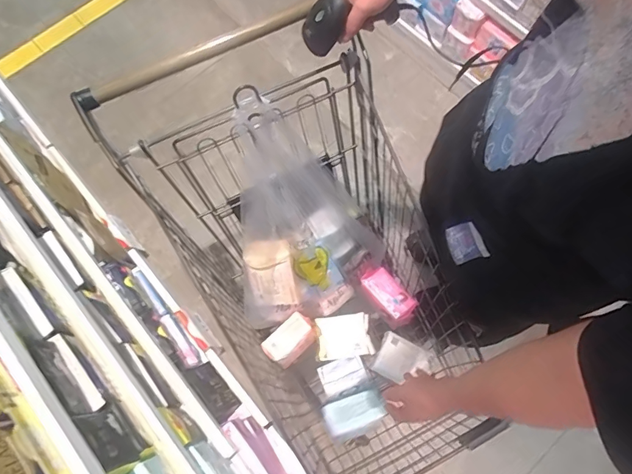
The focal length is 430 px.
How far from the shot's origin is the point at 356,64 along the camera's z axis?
2.501 ft

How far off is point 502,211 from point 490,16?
134.0 centimetres

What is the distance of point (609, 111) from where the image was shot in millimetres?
255

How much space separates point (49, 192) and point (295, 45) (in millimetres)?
1089

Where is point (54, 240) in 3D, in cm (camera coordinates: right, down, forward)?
(-64.0, 1.0, 106.6)

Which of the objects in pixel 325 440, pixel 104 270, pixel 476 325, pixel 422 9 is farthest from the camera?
pixel 422 9

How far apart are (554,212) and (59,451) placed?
582 mm

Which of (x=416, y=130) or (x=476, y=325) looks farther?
(x=416, y=130)

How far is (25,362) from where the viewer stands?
59.3 centimetres

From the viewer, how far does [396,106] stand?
1842mm

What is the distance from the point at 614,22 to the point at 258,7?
2.08 meters

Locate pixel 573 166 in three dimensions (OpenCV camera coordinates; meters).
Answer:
(0.174, -0.048, 0.285)

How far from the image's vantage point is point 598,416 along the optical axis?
0.31 metres

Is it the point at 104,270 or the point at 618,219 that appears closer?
the point at 618,219

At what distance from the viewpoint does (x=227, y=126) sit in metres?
0.73

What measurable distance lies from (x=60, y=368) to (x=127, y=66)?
5.079 ft

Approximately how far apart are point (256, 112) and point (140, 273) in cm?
79.8

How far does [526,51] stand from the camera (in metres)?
0.38

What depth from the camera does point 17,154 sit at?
1.30 meters

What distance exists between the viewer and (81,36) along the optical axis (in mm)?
1842

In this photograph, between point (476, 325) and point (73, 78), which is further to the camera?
point (73, 78)

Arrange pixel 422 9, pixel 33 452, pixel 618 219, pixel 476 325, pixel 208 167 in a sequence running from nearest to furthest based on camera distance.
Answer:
pixel 618 219
pixel 33 452
pixel 476 325
pixel 208 167
pixel 422 9

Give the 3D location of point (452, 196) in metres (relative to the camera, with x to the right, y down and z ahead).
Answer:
(0.192, -0.057, 0.596)
